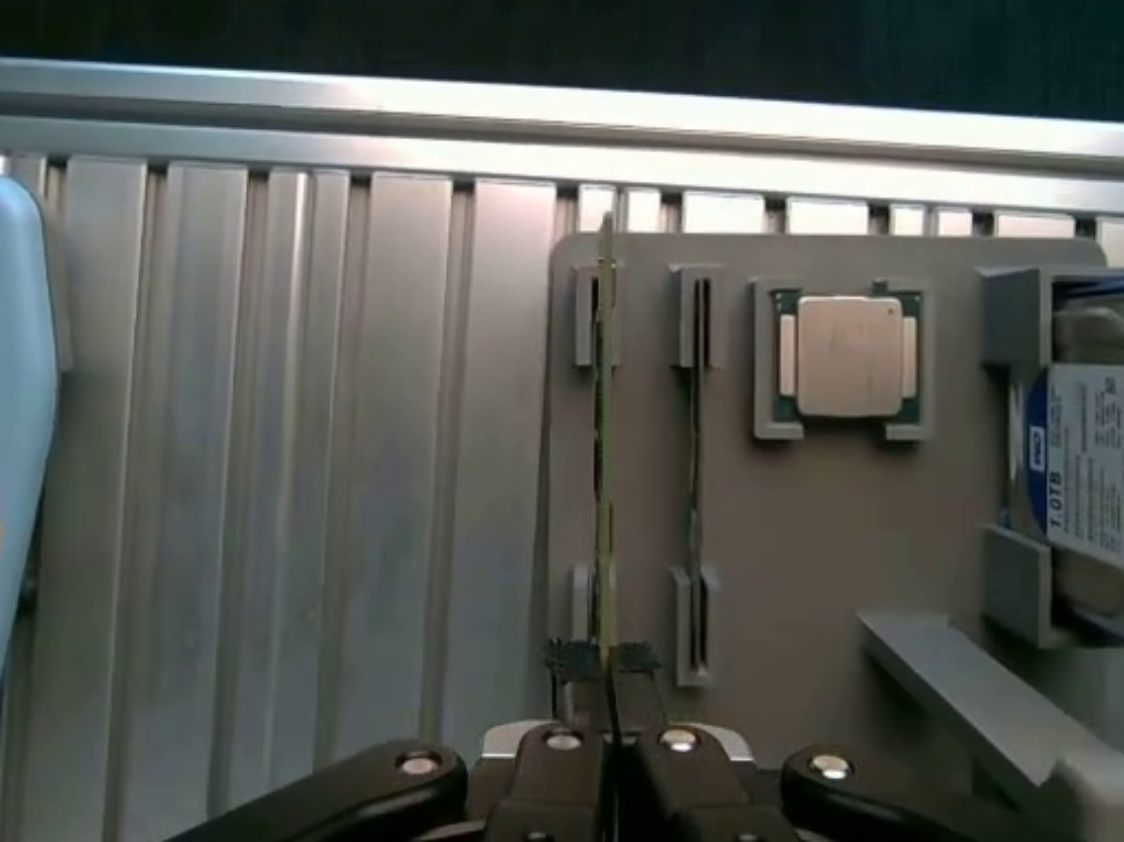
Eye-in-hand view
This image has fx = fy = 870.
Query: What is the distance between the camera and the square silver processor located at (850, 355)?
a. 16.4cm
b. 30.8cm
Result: b
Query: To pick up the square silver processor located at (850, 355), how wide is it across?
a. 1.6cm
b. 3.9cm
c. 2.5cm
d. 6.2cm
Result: b
